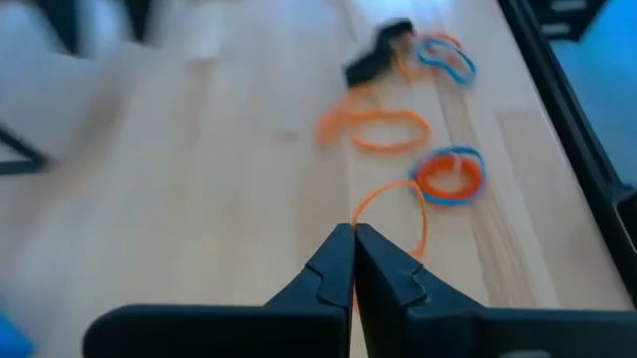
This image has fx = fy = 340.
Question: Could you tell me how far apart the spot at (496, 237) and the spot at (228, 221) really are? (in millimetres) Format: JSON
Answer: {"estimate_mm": 215}

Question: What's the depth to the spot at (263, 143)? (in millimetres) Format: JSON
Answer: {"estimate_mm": 320}

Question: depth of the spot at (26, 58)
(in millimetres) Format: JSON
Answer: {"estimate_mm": 421}

